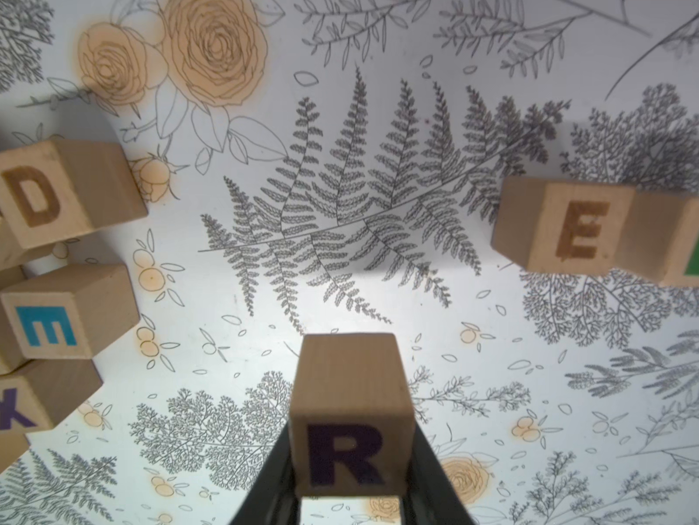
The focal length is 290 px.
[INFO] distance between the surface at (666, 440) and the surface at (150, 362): 0.286m
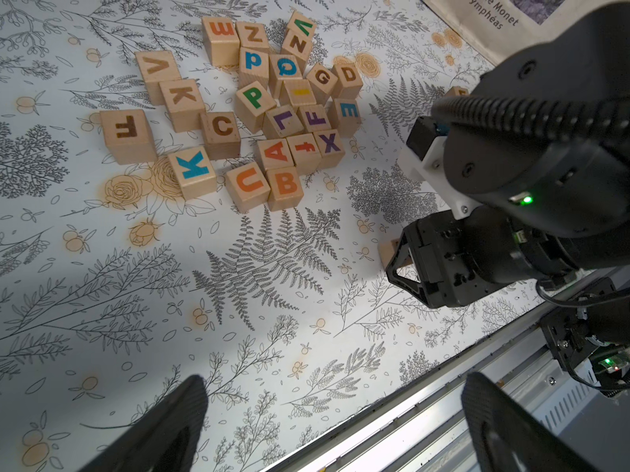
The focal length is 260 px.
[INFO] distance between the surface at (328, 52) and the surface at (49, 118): 0.304m
